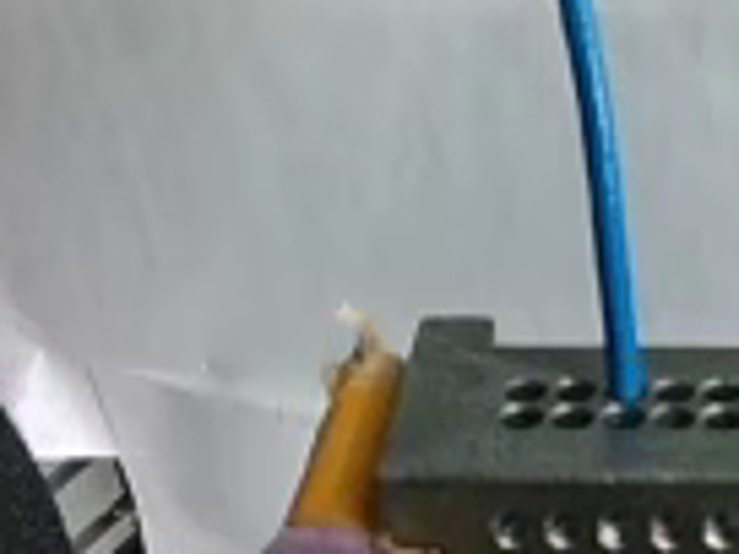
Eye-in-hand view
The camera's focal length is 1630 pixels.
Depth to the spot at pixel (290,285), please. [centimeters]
52.5 cm.
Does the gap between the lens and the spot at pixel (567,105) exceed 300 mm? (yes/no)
Yes.
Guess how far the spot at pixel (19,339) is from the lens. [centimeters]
60.8 cm.
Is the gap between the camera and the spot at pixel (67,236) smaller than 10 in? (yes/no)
No.
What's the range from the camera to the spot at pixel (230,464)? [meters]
0.587 m.
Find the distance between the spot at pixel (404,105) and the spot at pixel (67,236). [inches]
6.1 in.
